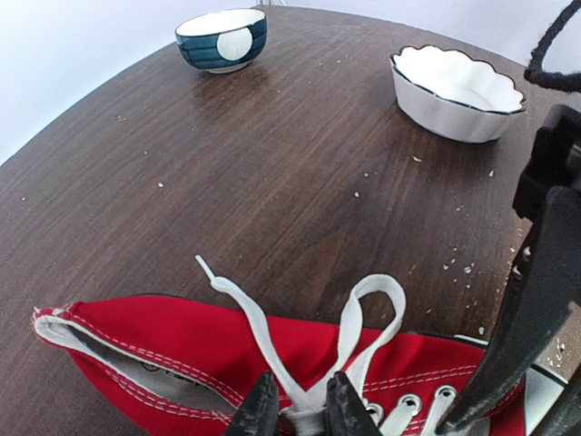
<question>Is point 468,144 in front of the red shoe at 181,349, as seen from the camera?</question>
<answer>No</answer>
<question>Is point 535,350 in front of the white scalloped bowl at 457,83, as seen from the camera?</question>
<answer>Yes</answer>
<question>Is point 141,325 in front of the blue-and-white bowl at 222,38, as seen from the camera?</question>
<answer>Yes</answer>
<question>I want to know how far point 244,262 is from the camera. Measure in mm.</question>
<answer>Approximately 182 millimeters</answer>
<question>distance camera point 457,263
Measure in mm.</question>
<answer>Approximately 174 millimeters</answer>
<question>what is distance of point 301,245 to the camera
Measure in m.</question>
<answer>Approximately 0.187 meters</answer>
